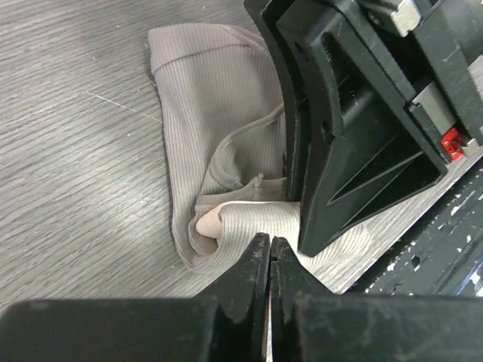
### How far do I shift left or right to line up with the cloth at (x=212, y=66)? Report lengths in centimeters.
left 3.3

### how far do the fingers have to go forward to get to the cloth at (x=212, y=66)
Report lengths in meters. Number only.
0.106

